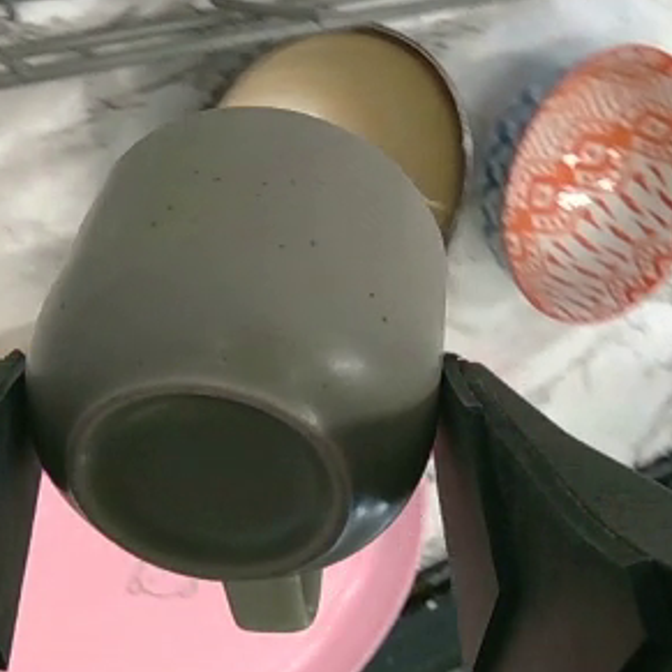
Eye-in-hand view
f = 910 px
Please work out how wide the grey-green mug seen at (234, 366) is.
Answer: 58 millimetres.
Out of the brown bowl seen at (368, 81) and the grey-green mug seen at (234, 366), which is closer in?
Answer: The grey-green mug.
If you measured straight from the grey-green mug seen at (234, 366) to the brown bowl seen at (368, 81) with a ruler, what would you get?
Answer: 236 millimetres.
